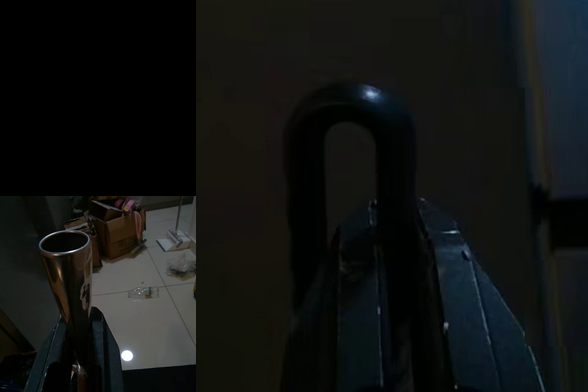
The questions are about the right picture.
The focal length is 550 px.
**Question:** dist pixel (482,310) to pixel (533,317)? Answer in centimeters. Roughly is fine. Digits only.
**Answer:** 42

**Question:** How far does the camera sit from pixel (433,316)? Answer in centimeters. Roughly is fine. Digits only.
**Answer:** 8

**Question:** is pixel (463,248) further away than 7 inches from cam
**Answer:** No.

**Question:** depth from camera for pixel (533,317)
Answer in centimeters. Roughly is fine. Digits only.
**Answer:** 48

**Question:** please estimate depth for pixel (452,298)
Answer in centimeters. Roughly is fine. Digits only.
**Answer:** 8

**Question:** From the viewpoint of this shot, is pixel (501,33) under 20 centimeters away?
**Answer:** No.

